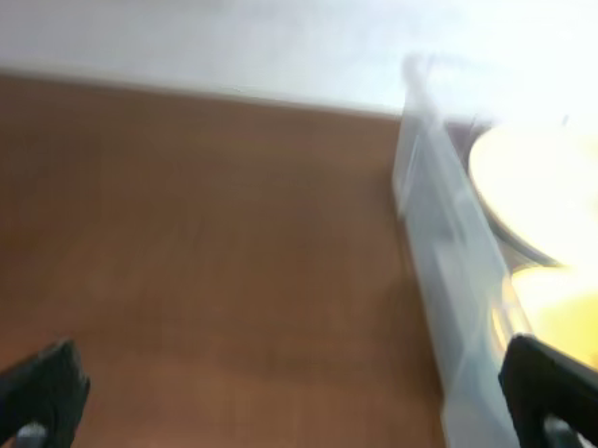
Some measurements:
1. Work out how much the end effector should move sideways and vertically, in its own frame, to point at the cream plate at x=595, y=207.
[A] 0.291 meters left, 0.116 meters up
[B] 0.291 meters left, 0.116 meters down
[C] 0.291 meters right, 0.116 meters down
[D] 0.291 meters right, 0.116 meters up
C
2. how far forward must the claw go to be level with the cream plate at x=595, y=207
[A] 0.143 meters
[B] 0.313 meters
B
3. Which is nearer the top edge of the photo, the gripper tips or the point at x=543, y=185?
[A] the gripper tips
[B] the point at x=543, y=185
B
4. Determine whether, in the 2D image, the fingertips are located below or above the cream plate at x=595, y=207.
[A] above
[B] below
B
